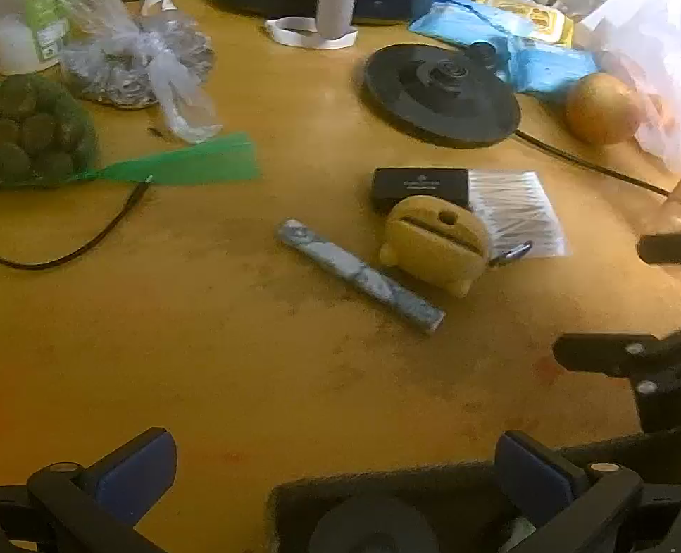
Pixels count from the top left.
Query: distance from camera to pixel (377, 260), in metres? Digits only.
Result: 0.314
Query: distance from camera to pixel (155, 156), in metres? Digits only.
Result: 0.322
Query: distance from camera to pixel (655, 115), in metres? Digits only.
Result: 0.394
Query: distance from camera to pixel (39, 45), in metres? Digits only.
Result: 0.342
